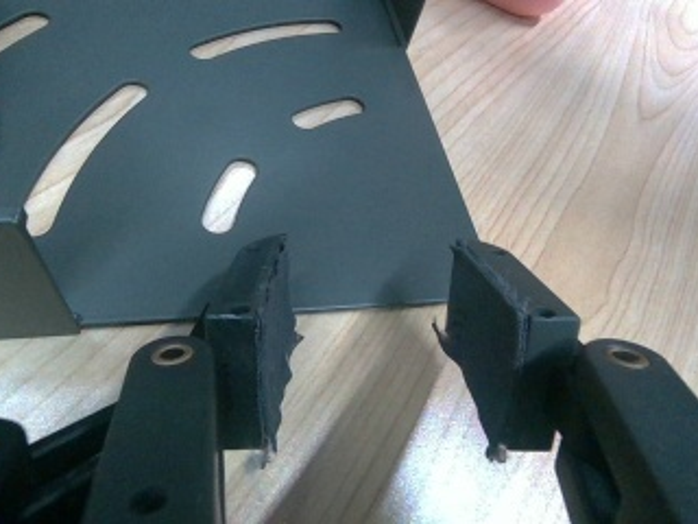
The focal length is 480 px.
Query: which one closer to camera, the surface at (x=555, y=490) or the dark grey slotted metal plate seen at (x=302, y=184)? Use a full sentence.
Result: Looking at the surface at (x=555, y=490) and the dark grey slotted metal plate seen at (x=302, y=184), the camera sits closer to the surface at (x=555, y=490).
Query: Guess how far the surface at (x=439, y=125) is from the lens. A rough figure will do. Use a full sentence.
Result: In this image, the depth of the surface at (x=439, y=125) is roughly 16 centimetres.
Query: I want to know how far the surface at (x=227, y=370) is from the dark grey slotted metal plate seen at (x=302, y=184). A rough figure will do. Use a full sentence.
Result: Measured point to point, the surface at (x=227, y=370) and the dark grey slotted metal plate seen at (x=302, y=184) are 7 centimetres apart.
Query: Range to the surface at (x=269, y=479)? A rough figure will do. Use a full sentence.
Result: The camera depth at the surface at (x=269, y=479) is 9 centimetres.
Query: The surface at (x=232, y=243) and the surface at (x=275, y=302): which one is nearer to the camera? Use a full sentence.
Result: In the comparison between the surface at (x=232, y=243) and the surface at (x=275, y=302), the closer to the camera is the surface at (x=275, y=302).
